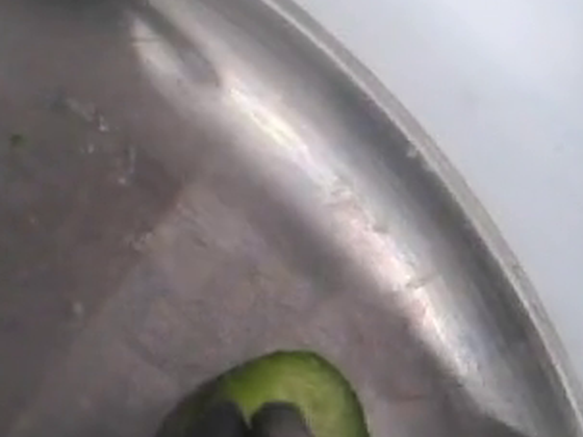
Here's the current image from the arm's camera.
Along the viewing direction, how far away is the spot at (x=160, y=45)? Tell me briefly. Measured from the camera, the spot at (x=160, y=45) is 15.7 cm away.
What's the z-distance of the spot at (x=216, y=79) from the camera? Tell me briefly. The camera sees the spot at (x=216, y=79) at a depth of 15.9 cm.
distance the spot at (x=524, y=228) and the spot at (x=216, y=79)
Tell me briefly. Measured point to point, the spot at (x=524, y=228) and the spot at (x=216, y=79) are 6.9 cm apart.
Compute the depth of the spot at (x=524, y=228) in camera coordinates. Tell me briefly. The spot at (x=524, y=228) sits 18.7 cm from the camera.
Checking: how far is the spot at (x=399, y=64) from my camera right now? Tell me briefly. From the viewpoint of this photo, the spot at (x=399, y=64) is 18.4 cm away.
Kindly provide the distance between the spot at (x=160, y=45) and the spot at (x=399, y=64). Tell me briefly. distance from the spot at (x=160, y=45) to the spot at (x=399, y=64) is roughly 5.0 cm
